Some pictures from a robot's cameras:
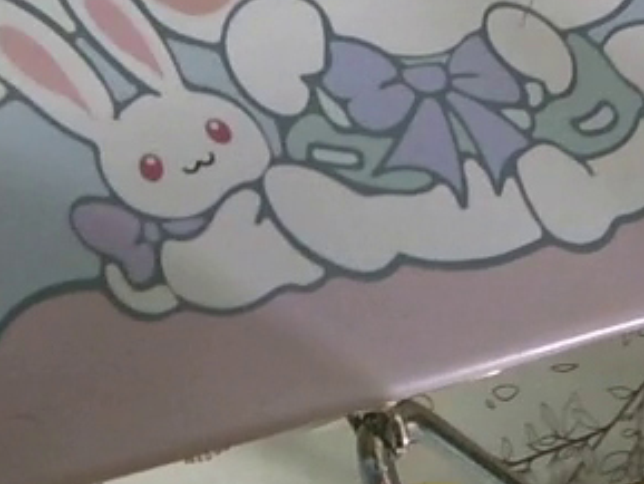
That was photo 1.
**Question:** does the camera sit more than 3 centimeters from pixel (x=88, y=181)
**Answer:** Yes

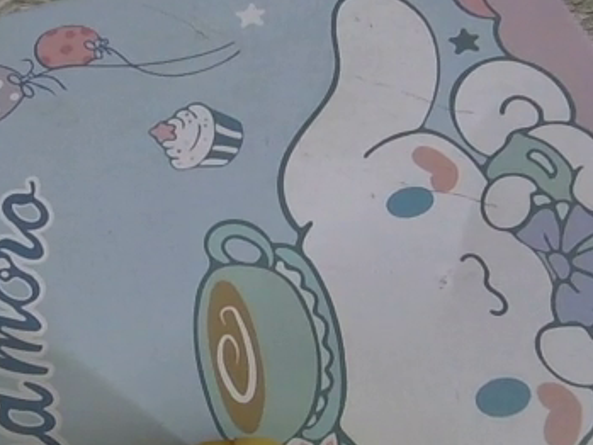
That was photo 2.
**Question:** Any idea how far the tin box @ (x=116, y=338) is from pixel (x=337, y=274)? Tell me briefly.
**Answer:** It comes to 3.8 centimeters.

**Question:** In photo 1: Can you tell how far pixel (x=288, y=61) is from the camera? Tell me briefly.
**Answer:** It's 7.9 centimeters away.

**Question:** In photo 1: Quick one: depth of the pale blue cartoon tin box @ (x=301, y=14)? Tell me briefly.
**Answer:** Roughly 8.1 centimeters from the viewpoint.

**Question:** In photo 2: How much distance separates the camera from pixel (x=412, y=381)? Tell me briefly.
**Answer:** Pixel (x=412, y=381) sits about 10.4 centimeters away.

